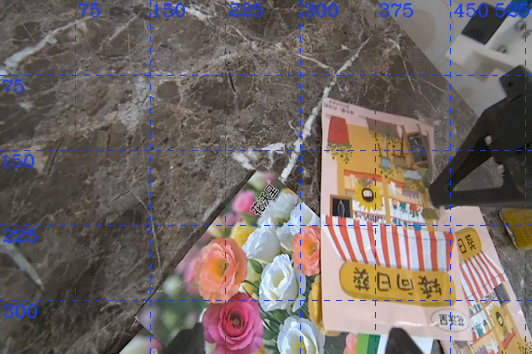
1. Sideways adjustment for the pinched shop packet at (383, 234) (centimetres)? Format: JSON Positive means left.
{"left_cm": -7.2}
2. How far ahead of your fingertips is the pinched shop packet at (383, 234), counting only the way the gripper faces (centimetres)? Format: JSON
{"value_cm": 13.9}
